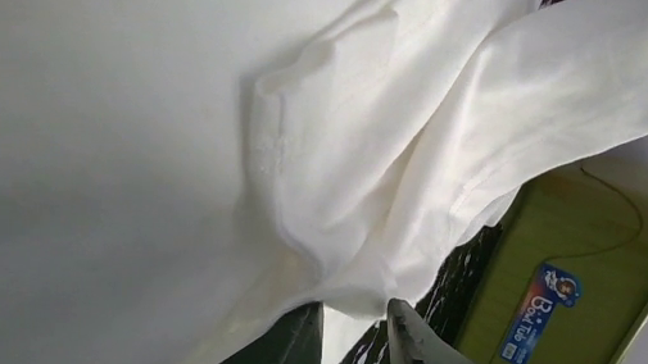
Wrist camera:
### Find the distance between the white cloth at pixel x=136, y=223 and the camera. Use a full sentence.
The distance between the lens and the white cloth at pixel x=136, y=223 is 3.6 in.

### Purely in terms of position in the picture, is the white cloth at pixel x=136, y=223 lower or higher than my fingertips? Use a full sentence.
The white cloth at pixel x=136, y=223 is higher in the picture.

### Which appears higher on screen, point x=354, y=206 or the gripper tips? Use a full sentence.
In the frame, point x=354, y=206 appears higher than the gripper tips.

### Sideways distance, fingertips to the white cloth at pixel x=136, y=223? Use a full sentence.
The sideways correction needed to align the end effector with the white cloth at pixel x=136, y=223 is 1.5 in to the left.

